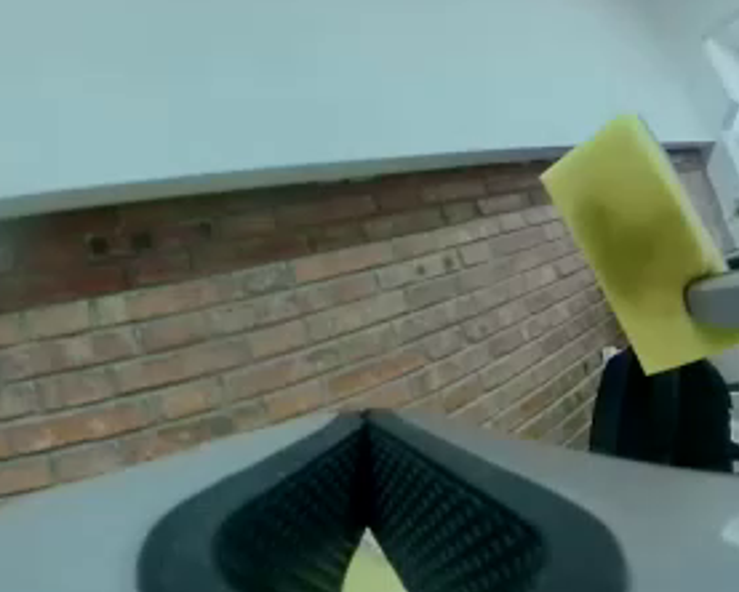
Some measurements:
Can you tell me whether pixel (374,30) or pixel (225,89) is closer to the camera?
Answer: pixel (225,89)
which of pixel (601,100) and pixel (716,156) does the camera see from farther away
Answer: pixel (716,156)
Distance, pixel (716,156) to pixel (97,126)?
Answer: 3.153 m
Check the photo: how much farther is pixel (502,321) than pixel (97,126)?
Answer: 0.501 m
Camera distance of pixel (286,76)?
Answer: 0.670 m
